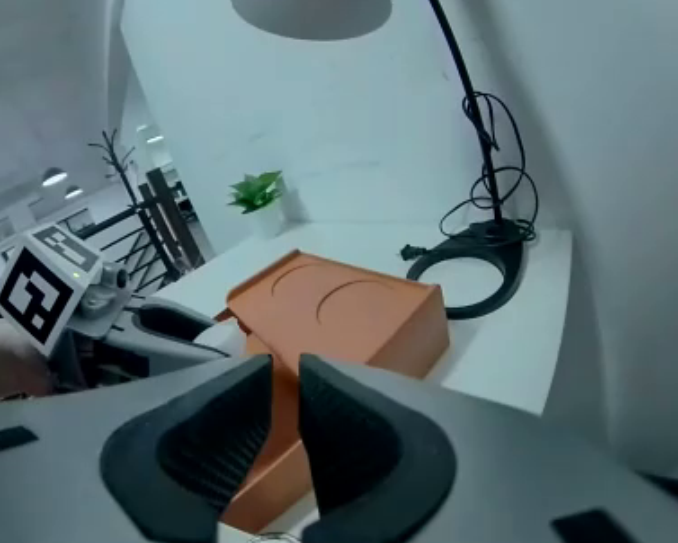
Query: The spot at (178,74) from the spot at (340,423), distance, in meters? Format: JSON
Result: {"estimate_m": 1.273}
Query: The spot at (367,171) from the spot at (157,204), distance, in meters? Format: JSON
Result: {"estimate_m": 2.622}
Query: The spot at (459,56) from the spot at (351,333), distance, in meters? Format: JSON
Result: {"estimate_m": 0.350}
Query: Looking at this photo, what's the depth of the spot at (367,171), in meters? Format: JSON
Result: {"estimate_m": 0.551}
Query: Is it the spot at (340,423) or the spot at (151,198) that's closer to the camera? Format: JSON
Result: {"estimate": "spot at (340,423)"}
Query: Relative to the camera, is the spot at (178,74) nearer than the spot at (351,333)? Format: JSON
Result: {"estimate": false}
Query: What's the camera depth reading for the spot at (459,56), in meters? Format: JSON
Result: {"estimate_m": 0.270}
